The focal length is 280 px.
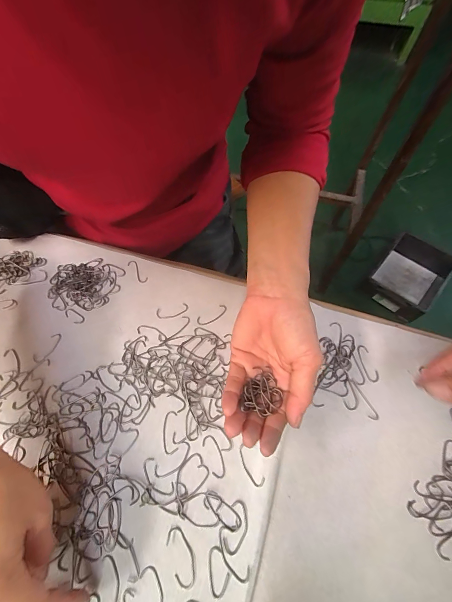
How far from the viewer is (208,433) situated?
259 millimetres

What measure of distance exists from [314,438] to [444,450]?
118 millimetres

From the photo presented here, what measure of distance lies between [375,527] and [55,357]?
0.342 meters

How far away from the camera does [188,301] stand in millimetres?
326

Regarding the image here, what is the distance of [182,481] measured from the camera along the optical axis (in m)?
0.239

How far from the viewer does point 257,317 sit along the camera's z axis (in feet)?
0.777

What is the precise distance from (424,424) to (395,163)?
0.709 m

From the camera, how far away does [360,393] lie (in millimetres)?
282

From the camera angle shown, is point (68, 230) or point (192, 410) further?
point (68, 230)

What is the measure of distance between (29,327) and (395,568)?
0.416 metres

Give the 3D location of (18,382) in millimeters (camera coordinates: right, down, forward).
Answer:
(-218, 85, 278)

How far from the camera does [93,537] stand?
21.7 cm

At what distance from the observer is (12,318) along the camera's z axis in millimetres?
315

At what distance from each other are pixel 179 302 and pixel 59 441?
0.184 m

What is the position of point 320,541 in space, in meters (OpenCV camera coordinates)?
(0.078, 0.198, 0.223)

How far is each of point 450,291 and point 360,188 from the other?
74.5cm

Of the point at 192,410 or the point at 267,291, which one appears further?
the point at 192,410

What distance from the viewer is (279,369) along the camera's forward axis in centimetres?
24.4

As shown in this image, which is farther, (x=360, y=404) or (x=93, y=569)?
(x=360, y=404)

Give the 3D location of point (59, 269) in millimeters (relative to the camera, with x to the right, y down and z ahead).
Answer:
(-210, -39, 344)

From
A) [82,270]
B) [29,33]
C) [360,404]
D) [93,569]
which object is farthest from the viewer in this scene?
[82,270]

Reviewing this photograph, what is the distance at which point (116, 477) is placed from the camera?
239 millimetres

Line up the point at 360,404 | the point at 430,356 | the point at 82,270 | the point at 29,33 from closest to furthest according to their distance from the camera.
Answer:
the point at 29,33, the point at 360,404, the point at 430,356, the point at 82,270
